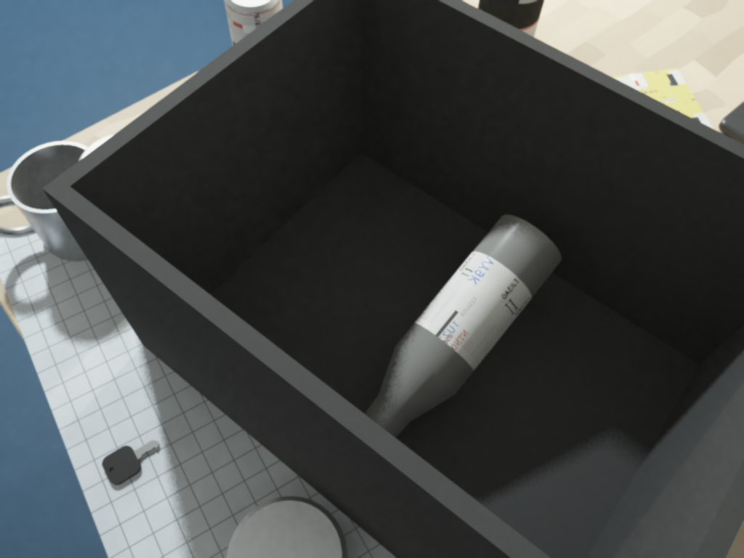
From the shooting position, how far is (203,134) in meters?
0.467

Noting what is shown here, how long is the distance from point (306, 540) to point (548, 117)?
1.161 ft

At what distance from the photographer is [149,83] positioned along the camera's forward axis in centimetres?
165.6

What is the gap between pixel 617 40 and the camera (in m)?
0.800

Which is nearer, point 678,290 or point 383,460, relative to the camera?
point 383,460

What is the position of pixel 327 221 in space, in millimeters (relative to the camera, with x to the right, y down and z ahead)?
(-43, -56, 650)

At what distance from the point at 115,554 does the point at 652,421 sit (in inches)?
17.19

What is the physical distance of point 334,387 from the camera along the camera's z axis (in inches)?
22.20

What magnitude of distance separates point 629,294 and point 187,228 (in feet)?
1.226

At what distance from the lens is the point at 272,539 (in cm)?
47.2

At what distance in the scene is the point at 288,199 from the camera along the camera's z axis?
0.623 m

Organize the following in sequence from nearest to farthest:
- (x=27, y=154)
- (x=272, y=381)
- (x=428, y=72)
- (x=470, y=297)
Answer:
(x=272, y=381) → (x=470, y=297) → (x=428, y=72) → (x=27, y=154)

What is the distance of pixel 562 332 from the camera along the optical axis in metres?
0.596

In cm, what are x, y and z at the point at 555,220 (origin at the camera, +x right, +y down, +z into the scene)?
(15.7, -5.0, 57.3)

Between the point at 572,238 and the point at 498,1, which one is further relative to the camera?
the point at 498,1

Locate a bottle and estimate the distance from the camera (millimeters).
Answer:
(463, 322), 507 millimeters

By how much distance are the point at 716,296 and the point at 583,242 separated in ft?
0.360

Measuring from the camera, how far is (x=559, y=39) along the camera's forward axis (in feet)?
2.618
